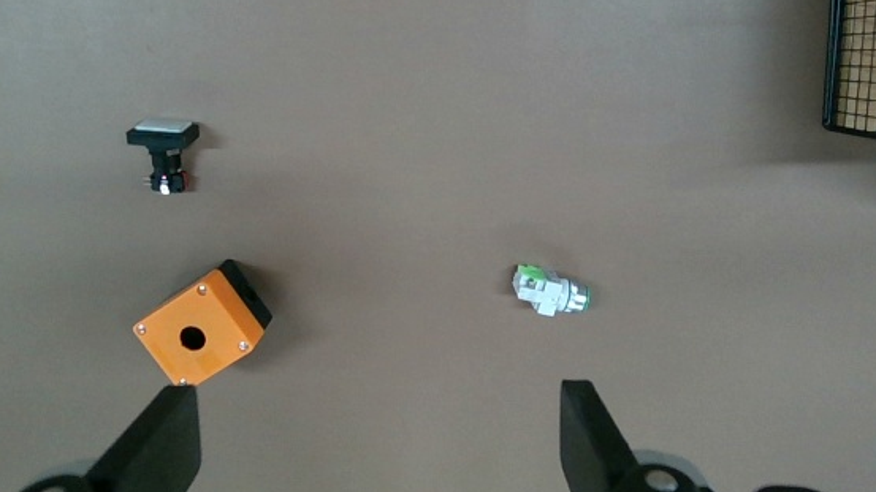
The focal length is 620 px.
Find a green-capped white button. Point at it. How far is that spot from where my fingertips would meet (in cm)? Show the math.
Where the fingertips would meet: at (383, 396), depth ≈ 16.4 cm
Green-capped white button: at (547, 288), depth ≈ 53.1 cm
Ahead = object depth − fingertip depth = 53.1 − 16.4 = 36.7 cm
Right of the fingertips ≈ 11.9 cm
Down from the fingertips ≈ 4.5 cm
Straight-line distance = √(ahead² + right² + down²) = √(36.7² + 11.9² + 4.5²) = 38.8 cm
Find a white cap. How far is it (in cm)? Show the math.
Position in the image: (165, 154)
Edge pixels: (162, 119), (162, 193)
Size in the image = 193 − 119 = 74 px
Real size ≈ 6.6 cm
Depth = focal length × real size ÷ size in the image = 620 × 6.6 ÷ 74 = 55.3 cm
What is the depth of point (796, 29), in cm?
52.0
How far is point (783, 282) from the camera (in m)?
0.560
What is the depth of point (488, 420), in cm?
59.2
